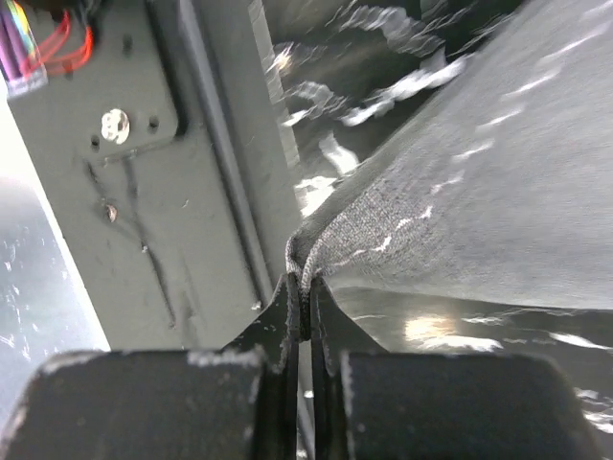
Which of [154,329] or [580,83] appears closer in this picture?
[580,83]

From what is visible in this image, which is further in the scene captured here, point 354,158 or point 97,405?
point 354,158

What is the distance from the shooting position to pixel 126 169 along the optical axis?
0.215 metres

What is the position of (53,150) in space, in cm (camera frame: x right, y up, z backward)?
(-15.3, 5.0, -22.1)

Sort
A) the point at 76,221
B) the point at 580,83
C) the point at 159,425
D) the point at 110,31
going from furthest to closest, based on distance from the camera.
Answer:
the point at 76,221 → the point at 110,31 → the point at 580,83 → the point at 159,425

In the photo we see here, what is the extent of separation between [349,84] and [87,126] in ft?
0.487

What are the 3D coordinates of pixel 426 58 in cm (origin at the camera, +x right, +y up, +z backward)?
(5.3, 7.9, -16.8)

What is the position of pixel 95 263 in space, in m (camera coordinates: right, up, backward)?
(-0.138, -0.019, -0.240)

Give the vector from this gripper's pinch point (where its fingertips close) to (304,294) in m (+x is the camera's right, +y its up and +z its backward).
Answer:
(0.000, 0.000, 0.028)

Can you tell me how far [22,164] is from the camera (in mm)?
231

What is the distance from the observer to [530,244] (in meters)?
0.179

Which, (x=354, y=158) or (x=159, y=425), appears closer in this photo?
(x=159, y=425)

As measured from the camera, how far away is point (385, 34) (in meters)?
0.169

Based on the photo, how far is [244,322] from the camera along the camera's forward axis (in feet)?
0.757

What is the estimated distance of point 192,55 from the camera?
192 millimetres

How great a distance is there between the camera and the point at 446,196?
7.01 inches

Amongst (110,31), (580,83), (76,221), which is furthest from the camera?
(76,221)

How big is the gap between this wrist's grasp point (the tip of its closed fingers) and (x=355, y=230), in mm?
46

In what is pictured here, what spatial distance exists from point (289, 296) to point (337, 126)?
10.3 cm

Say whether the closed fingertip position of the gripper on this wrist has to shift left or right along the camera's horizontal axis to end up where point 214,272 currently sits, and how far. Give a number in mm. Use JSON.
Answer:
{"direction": "left", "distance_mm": 56}

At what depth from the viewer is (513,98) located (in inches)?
6.45

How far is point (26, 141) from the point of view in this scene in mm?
224

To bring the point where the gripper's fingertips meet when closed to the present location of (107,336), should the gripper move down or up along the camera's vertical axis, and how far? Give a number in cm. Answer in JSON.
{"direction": "down", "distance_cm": 5.2}

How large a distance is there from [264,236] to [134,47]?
119mm

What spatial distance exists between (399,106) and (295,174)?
0.062 meters

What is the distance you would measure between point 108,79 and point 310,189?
12.4 cm

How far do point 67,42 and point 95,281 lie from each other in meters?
0.142
